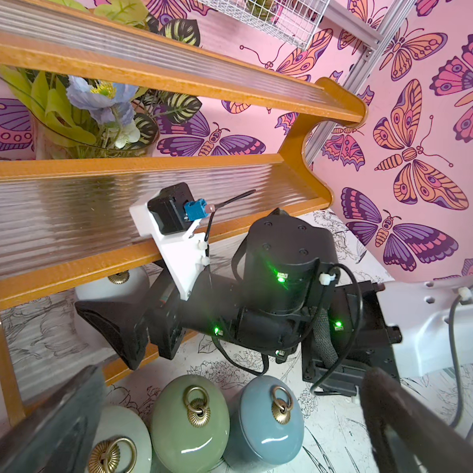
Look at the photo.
The horizontal offset in the image from the tool tip to the blue-grey canister seen at (266, 437) is 0.03 m to the right.
Taken left-right from the claw, the sage green canister seen at (190, 414) is located 0.04 m to the left.
Counting only the direction the gripper points, the blue-grey canister seen at (266, 437) is ahead of the jaw tips by 0.08 m.
